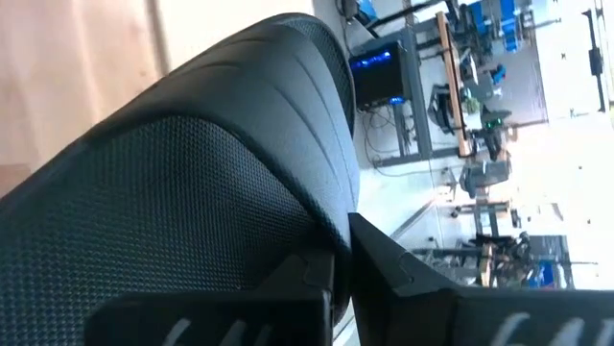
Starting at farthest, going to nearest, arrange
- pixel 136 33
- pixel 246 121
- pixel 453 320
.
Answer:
pixel 136 33 → pixel 246 121 → pixel 453 320

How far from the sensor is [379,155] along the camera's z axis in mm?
3089

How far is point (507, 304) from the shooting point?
35 millimetres

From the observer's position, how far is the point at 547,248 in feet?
13.315

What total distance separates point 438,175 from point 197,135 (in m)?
5.307

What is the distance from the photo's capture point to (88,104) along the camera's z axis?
0.279 m

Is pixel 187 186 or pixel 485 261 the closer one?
pixel 187 186

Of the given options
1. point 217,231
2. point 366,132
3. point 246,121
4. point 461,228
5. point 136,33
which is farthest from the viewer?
point 461,228

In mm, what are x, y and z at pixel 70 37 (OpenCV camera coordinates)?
(-216, -120, 273)

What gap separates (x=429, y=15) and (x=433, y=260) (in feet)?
8.730

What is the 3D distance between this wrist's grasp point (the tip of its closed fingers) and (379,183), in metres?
2.968

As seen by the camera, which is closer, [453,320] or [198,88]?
[453,320]

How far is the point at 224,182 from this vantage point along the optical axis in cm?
10.8

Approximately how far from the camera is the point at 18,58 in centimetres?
24.2

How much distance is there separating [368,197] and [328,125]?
271.0cm

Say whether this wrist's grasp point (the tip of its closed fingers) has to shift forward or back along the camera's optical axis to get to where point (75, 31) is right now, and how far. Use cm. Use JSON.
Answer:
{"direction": "forward", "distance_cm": 16.8}

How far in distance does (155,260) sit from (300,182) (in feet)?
0.189

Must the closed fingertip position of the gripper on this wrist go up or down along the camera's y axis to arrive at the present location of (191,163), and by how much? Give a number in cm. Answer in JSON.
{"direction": "up", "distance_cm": 2.2}

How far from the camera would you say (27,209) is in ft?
0.253

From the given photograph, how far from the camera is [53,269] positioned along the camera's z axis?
8.2 cm

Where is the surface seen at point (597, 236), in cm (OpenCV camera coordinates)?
(369.5, 82.2, 400.5)

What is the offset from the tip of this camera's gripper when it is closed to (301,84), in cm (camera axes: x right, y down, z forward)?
(-1.5, -5.4, 1.4)

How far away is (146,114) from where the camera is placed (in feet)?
0.265

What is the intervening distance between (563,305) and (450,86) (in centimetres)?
298.0

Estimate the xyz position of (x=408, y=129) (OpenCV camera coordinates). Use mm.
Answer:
(989, -462, 3235)

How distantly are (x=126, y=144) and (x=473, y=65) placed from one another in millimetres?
3257

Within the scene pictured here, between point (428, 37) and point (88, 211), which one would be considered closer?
point (88, 211)
